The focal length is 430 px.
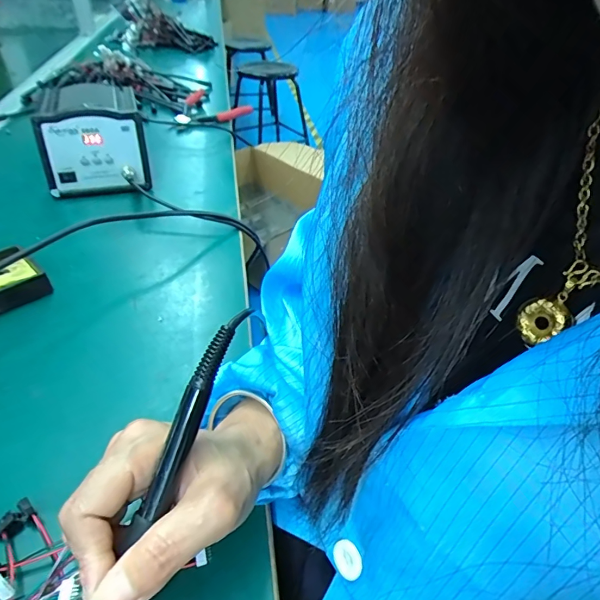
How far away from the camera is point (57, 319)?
41.6 cm

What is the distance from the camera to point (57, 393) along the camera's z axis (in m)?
0.35

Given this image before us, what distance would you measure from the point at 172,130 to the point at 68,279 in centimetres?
47.3

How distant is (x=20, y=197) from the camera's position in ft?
1.94

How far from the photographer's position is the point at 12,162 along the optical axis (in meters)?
0.69

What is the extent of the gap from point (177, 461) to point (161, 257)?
34.6cm

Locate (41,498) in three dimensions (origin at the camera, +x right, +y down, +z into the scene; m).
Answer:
(-0.178, 0.136, 0.296)

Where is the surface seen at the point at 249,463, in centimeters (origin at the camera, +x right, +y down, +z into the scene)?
(-2.8, 9.0, 23.9)

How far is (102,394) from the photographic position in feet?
1.15

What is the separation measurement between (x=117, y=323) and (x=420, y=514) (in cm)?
33.4

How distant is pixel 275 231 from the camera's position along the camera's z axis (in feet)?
6.90

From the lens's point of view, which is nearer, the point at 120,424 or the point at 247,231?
the point at 120,424

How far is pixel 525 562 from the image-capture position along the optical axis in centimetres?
15.1

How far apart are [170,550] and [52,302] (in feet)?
1.08

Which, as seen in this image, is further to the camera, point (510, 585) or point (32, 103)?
point (32, 103)

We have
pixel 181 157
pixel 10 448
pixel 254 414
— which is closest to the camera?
pixel 254 414

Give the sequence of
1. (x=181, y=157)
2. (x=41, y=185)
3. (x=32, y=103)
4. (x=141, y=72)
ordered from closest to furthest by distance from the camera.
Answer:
(x=41, y=185) < (x=181, y=157) < (x=32, y=103) < (x=141, y=72)

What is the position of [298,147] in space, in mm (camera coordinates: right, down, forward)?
(-12, -923, 2609)

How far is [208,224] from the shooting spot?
540 mm

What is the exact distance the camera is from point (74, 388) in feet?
1.15

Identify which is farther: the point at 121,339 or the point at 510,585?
the point at 121,339

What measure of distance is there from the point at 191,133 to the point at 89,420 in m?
0.66

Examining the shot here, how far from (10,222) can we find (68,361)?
0.27 metres
